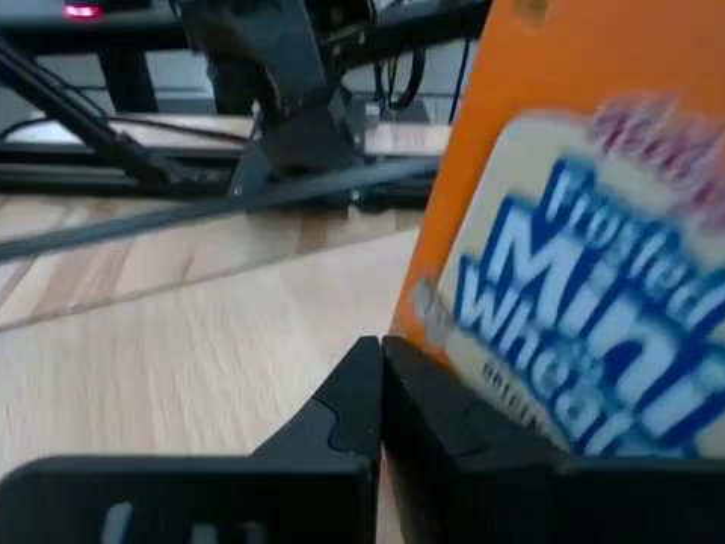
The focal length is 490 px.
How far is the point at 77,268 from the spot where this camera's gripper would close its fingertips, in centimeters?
37.4

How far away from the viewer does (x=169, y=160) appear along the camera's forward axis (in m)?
0.47

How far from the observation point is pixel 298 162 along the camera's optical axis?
0.34m

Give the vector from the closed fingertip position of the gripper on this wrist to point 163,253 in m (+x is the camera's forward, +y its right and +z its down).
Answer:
(0.303, -0.176, -0.036)

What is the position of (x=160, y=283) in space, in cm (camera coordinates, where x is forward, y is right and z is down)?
(38.6, -16.4, 0.9)

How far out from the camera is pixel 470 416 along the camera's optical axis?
6.9 cm

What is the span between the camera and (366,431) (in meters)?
0.06

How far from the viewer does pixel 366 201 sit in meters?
0.45

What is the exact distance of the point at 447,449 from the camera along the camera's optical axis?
0.06 meters

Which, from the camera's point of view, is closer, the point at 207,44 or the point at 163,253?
the point at 207,44

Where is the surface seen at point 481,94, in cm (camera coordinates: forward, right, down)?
(8.7, 2.1, -3.1)

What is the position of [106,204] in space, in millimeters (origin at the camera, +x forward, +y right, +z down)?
(461, -250, -66)

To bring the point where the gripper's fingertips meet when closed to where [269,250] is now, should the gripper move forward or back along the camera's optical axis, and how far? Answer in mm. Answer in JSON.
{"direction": "forward", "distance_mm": 310}

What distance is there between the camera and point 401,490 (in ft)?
0.28

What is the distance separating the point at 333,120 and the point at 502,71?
23.3cm

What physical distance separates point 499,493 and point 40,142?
0.60m

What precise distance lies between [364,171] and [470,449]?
0.31 meters

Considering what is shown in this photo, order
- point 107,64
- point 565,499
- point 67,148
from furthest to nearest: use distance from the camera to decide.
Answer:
point 107,64
point 67,148
point 565,499

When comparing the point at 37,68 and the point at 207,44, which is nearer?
the point at 207,44

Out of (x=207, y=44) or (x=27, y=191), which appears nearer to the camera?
(x=207, y=44)

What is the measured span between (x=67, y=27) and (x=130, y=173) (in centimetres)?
36.8

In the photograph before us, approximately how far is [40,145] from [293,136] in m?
0.35

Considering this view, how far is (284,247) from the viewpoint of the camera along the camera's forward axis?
16.56 inches

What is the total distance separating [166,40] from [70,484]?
797 millimetres

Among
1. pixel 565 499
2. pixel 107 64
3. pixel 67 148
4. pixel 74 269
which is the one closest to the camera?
pixel 565 499

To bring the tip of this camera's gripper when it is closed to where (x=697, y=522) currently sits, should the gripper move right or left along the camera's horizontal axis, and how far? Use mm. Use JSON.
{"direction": "right", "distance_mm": 20}

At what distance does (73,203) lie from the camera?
0.46m
